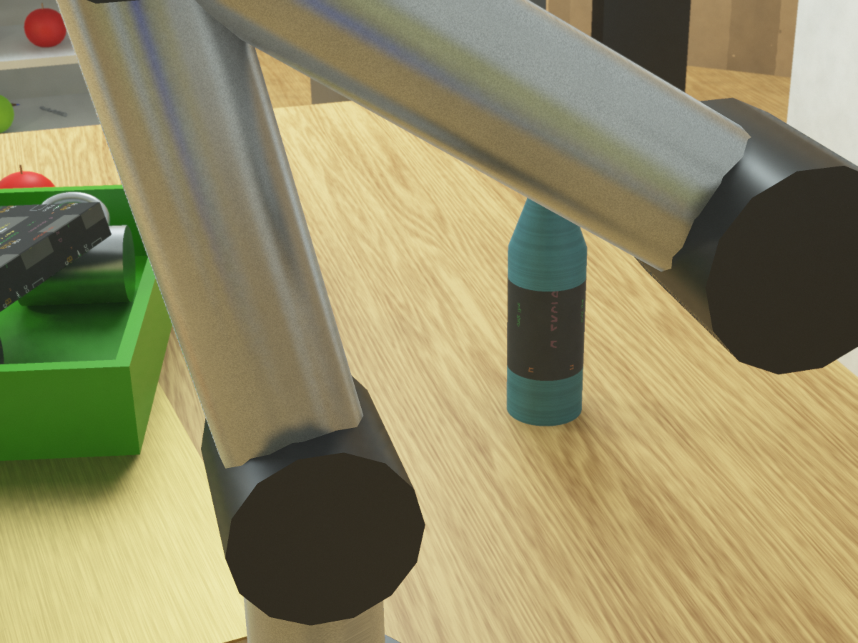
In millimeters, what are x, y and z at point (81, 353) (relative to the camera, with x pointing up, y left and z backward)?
(-27, 299, -1206)

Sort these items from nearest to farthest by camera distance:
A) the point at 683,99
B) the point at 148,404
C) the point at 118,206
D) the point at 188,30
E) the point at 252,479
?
1. the point at 188,30
2. the point at 683,99
3. the point at 252,479
4. the point at 148,404
5. the point at 118,206

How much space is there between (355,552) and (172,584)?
281mm

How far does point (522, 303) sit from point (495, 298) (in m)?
0.257

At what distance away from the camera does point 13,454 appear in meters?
1.049

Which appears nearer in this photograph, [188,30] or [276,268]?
[188,30]

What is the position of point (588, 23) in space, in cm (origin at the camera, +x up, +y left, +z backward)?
(95.8, -51.2, -450.1)

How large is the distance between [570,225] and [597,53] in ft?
1.471

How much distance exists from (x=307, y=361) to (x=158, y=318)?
22.28 inches

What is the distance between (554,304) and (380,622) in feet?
1.241

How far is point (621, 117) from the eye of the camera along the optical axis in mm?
580

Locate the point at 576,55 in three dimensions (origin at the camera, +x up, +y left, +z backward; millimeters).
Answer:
(110, -61, -579)

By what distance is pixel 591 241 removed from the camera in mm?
1432

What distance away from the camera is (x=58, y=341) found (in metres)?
1.229

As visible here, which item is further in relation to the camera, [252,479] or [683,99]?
[252,479]

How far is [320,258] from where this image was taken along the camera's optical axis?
140.3 cm

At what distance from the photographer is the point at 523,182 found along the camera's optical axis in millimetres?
597

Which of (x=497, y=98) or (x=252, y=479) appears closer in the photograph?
(x=497, y=98)

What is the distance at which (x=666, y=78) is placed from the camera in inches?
120.28

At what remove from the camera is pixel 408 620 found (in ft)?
2.860

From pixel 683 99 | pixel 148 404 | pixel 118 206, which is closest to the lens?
pixel 683 99

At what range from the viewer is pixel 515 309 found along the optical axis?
1.061 meters

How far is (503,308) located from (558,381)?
0.224 metres
